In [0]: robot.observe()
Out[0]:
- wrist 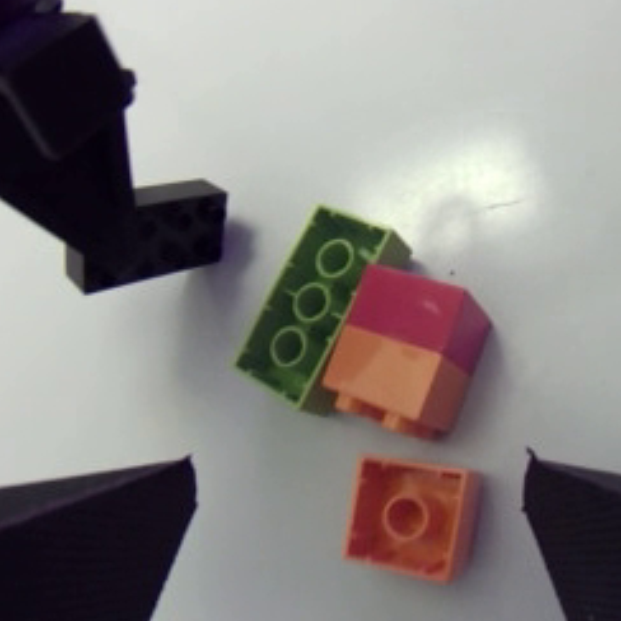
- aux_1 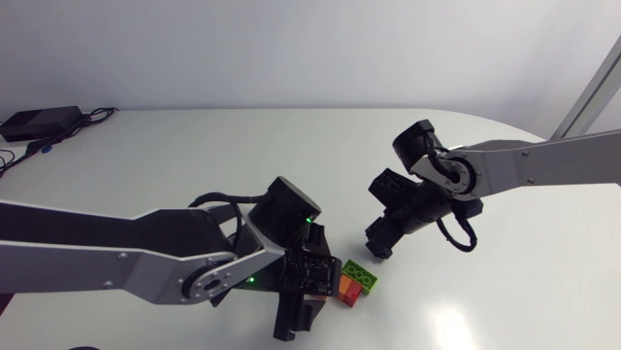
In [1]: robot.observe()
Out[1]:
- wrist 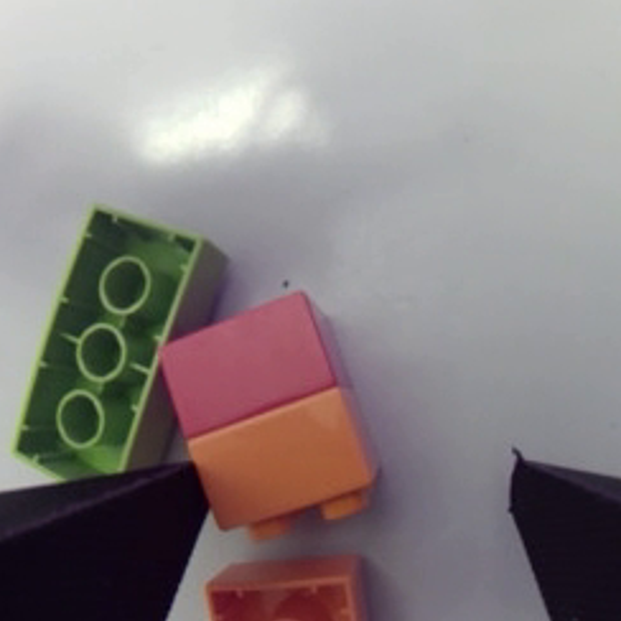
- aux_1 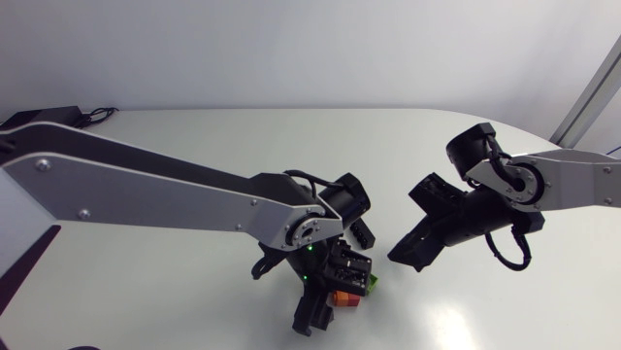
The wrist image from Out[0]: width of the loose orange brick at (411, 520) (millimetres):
36
